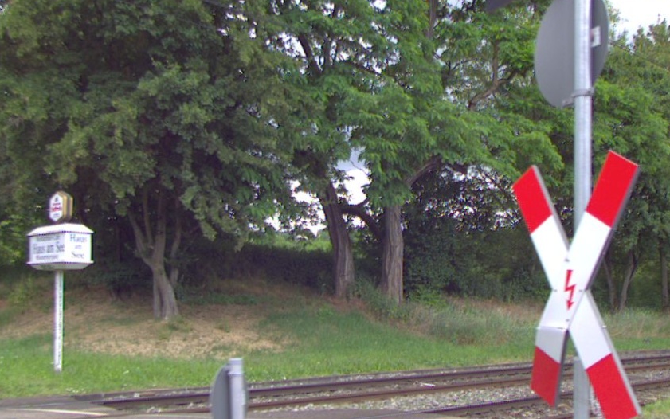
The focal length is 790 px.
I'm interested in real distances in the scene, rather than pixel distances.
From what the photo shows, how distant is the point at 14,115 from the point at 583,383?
13549 millimetres

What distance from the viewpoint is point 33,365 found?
46.7 ft

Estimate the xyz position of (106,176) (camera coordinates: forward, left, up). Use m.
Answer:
(17.43, 5.02, 0.68)

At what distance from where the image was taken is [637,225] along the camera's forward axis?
34.1 m

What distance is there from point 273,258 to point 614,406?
18.3 meters

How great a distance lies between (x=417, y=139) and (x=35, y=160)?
9.89 m

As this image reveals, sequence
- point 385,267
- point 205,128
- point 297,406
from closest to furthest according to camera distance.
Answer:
point 297,406, point 205,128, point 385,267

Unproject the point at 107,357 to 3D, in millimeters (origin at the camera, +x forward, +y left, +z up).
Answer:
(16154, 4739, -2951)

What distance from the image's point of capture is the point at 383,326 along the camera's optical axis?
23.1 meters

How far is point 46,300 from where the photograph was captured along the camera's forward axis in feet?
81.0

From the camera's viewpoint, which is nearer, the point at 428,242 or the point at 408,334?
the point at 408,334

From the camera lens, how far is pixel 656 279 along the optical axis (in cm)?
4006

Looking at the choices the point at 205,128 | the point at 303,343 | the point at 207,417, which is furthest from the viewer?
the point at 303,343

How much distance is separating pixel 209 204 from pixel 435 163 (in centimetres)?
958

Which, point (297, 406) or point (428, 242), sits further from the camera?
point (428, 242)

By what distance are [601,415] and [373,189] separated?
36.5ft

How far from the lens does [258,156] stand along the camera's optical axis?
19.9 m

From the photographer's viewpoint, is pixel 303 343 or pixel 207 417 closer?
pixel 207 417

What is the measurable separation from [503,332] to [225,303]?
8.53 m

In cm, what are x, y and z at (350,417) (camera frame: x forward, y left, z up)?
(1011, -20, -261)

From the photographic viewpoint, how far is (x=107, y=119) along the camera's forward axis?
1698 cm

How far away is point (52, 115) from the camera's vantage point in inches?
707

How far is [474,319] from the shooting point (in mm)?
23521
